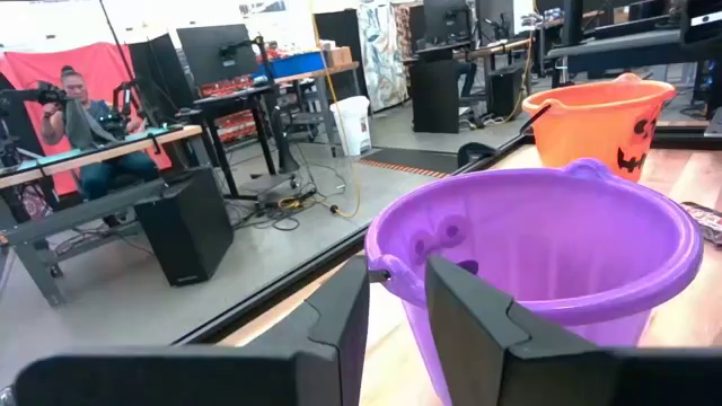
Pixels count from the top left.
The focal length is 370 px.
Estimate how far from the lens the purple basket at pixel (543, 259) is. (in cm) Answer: approx. 27.4 cm
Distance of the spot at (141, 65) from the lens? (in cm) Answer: approx. 292.0 cm
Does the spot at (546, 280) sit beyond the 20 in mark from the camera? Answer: no
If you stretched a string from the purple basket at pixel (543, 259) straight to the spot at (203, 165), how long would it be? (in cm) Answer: approx. 281.3 cm
